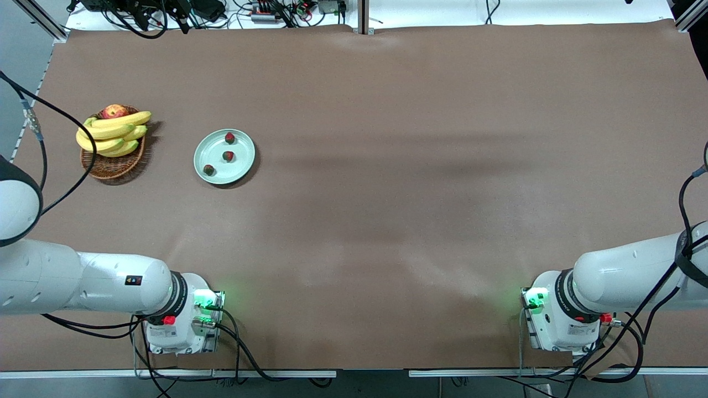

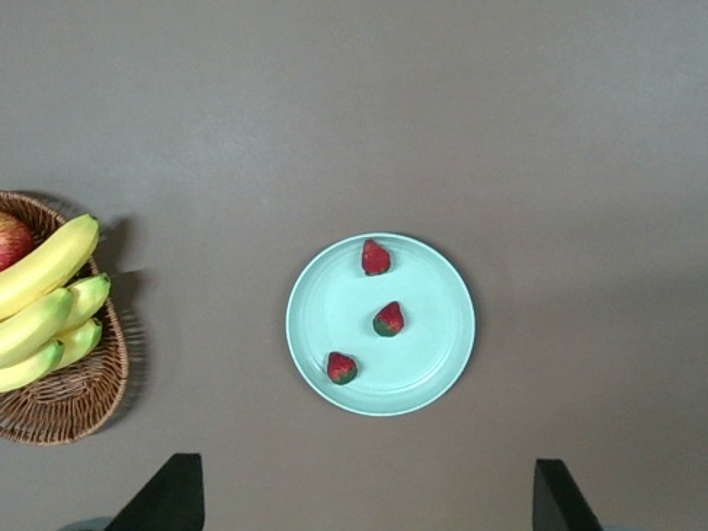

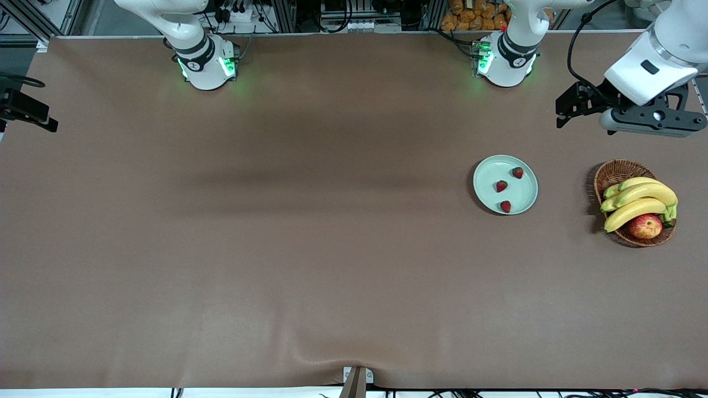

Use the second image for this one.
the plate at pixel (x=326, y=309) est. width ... 20.2 centimeters.
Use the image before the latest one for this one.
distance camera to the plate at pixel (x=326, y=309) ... 61.1 centimeters.
